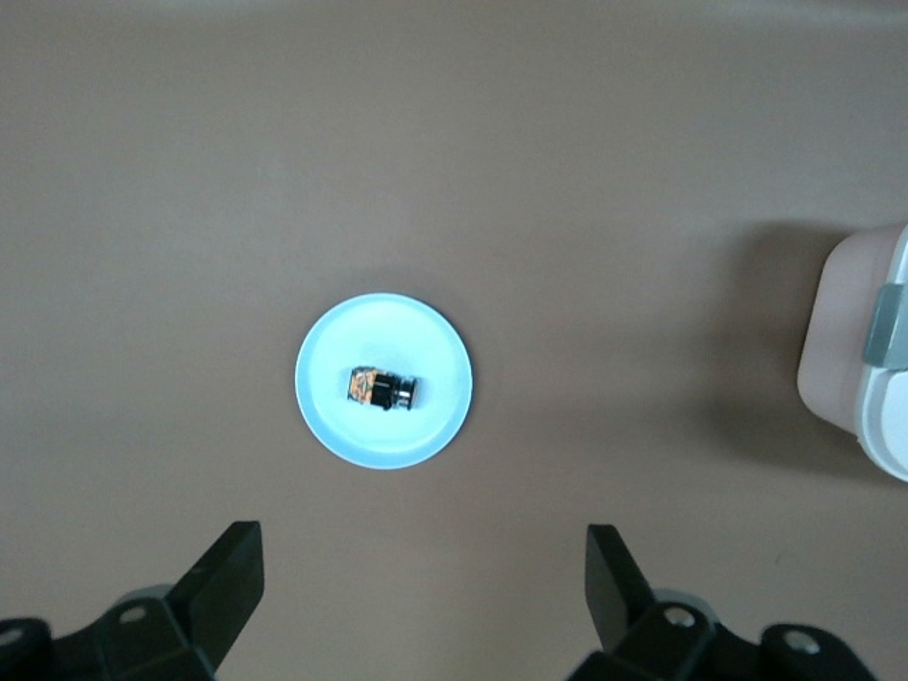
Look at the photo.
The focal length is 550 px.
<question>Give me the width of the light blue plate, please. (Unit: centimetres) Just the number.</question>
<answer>18.6</answer>
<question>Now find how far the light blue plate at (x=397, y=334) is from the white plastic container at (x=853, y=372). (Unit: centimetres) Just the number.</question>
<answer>41.6</answer>
